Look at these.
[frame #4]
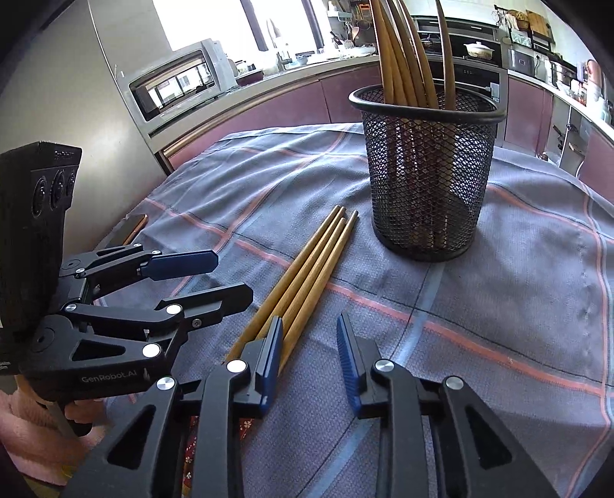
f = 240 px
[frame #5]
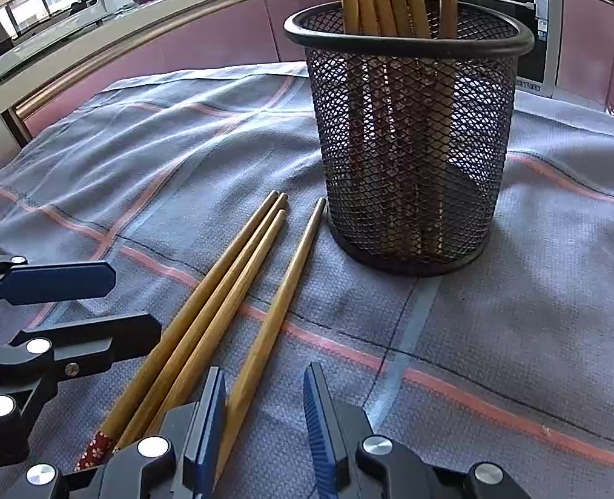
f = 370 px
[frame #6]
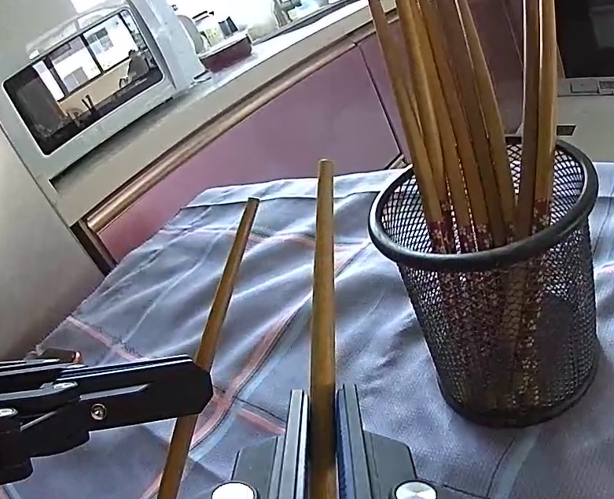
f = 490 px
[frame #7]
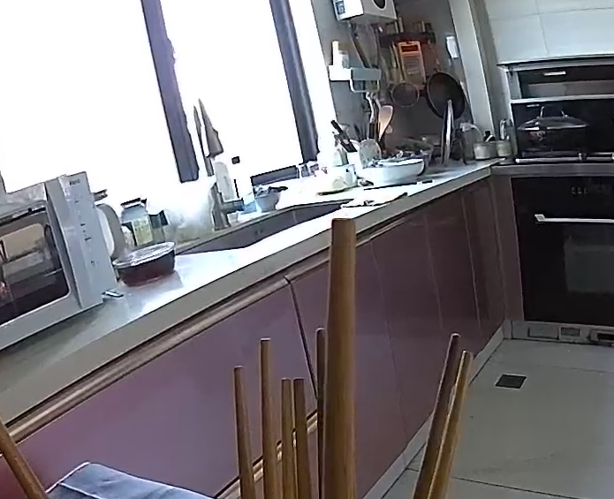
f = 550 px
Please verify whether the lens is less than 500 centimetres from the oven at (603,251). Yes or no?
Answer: yes
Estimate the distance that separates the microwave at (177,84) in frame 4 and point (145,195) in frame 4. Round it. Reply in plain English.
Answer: They're about 47 centimetres apart.
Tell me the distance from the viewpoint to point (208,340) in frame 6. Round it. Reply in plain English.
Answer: Point (208,340) in frame 6 sits about 16 centimetres away.
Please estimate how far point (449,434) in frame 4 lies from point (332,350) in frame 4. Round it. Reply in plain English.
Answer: That's roughly 8 centimetres.
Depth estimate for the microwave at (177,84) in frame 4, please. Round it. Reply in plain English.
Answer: Depth: 52 centimetres.
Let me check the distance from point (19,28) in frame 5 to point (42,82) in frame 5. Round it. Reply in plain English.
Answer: About 25 centimetres apart.
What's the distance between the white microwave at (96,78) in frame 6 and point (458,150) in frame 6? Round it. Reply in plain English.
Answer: About 81 centimetres.
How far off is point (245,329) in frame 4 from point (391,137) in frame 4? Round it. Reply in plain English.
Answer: Just about 13 centimetres.
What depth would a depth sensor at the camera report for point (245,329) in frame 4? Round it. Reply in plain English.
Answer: Point (245,329) in frame 4 sits about 13 centimetres away.
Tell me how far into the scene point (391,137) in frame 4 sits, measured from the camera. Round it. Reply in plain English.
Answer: It's about 10 centimetres away.
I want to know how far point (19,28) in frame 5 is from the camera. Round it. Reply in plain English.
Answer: About 50 centimetres from the camera.
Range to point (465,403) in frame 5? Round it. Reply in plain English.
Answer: Looks like 11 centimetres.
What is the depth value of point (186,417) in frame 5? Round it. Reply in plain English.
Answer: It's roughly 9 centimetres from the lens.
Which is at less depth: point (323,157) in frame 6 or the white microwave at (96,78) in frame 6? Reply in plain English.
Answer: The white microwave at (96,78) in frame 6 is closer.
